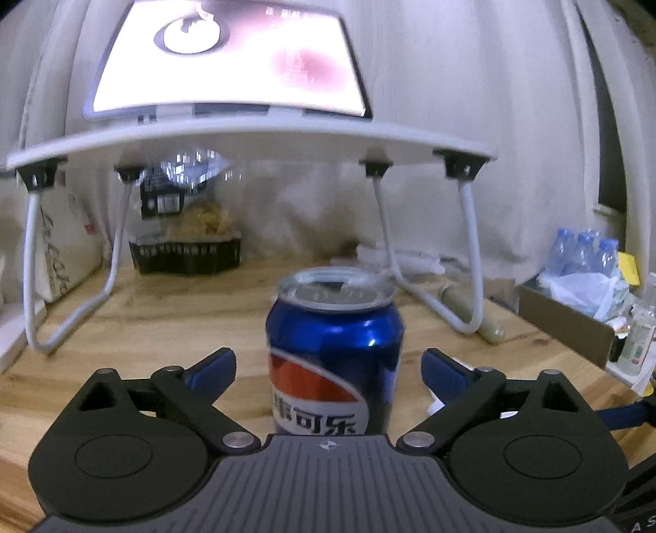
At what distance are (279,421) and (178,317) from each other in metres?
0.271

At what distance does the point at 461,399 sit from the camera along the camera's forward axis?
2.97 inches

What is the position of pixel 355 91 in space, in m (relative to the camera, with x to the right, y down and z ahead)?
(0.026, -0.169, 0.242)

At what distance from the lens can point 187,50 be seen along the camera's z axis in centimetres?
18.3

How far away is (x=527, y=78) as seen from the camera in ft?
1.810

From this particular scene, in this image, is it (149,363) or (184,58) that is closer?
(184,58)

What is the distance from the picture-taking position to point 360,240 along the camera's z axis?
0.611 metres

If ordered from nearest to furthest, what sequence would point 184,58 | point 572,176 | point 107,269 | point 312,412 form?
point 312,412
point 184,58
point 107,269
point 572,176

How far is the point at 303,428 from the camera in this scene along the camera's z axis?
0.126 metres

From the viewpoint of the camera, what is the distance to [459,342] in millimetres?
309

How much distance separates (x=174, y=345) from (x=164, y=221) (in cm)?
30.2

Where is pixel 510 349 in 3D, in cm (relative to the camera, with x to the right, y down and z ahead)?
(20.4, 8.0, 29.3)

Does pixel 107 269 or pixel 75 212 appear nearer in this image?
pixel 75 212

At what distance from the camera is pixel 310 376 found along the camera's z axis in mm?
116

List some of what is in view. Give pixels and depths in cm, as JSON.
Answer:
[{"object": "blue soda can", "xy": [334, 353], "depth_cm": 11.3}]

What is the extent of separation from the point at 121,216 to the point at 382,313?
0.443 metres

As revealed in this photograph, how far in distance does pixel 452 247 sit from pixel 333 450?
0.665 meters

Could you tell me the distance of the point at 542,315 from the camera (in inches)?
21.71
